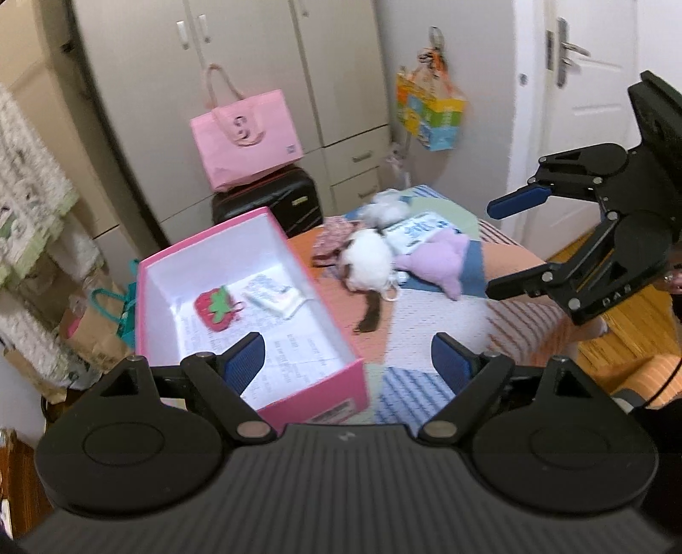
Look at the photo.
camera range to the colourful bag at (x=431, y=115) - 921 mm.
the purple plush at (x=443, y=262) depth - 421 mm.
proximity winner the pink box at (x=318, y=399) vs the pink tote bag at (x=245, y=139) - The pink box.
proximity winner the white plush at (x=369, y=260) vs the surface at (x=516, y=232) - The white plush at (x=369, y=260).
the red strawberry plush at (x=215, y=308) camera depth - 411 mm.
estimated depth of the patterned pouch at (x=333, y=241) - 460 mm.
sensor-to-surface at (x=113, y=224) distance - 1014 mm.
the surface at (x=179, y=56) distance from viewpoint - 755 mm.
